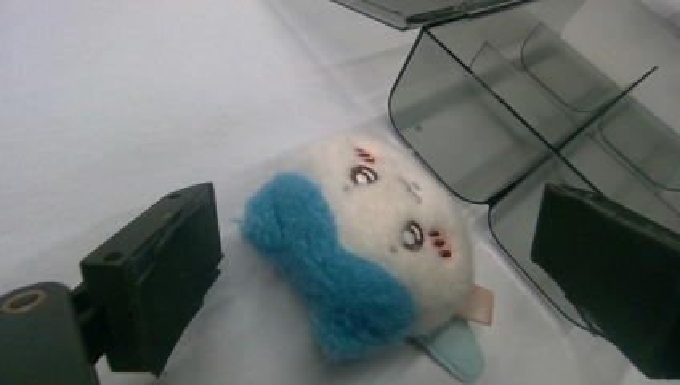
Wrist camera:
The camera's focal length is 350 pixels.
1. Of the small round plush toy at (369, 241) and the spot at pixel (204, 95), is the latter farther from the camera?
Yes.
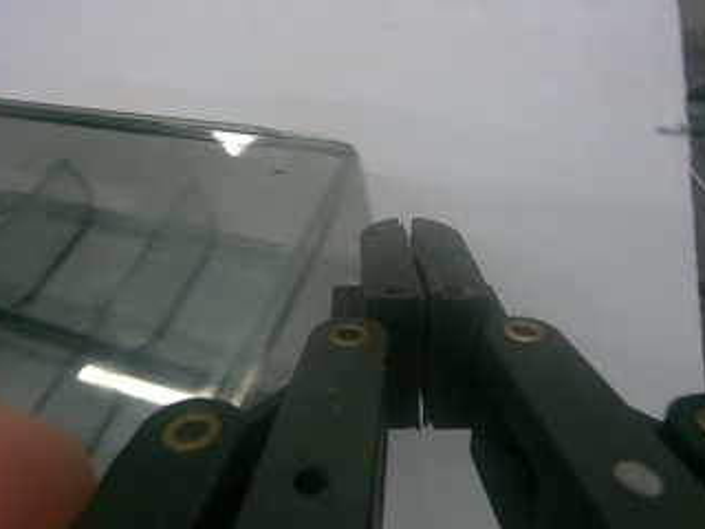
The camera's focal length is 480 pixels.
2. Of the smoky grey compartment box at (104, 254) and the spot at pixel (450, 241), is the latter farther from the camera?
No.
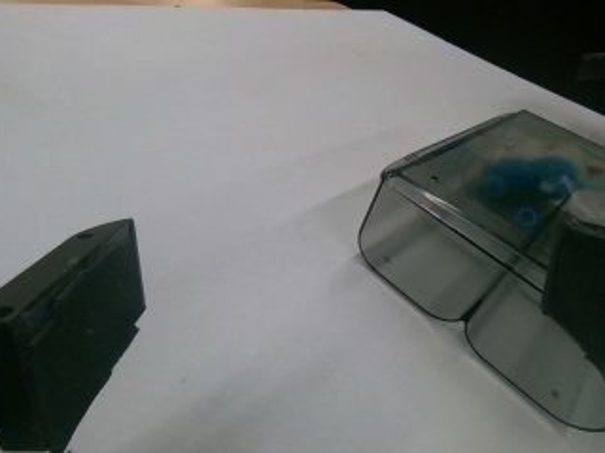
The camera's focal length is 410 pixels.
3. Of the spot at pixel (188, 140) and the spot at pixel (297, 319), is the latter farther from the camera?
No.
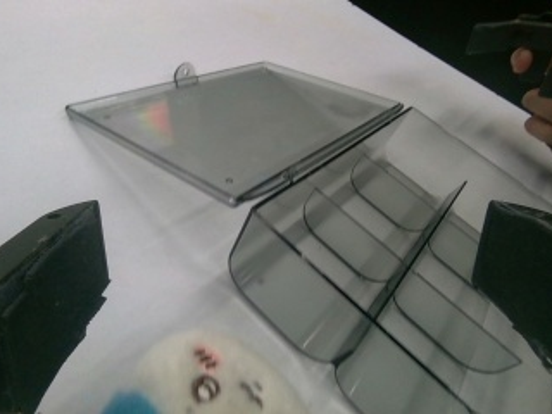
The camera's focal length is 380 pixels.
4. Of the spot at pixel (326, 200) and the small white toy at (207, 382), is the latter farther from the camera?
No.
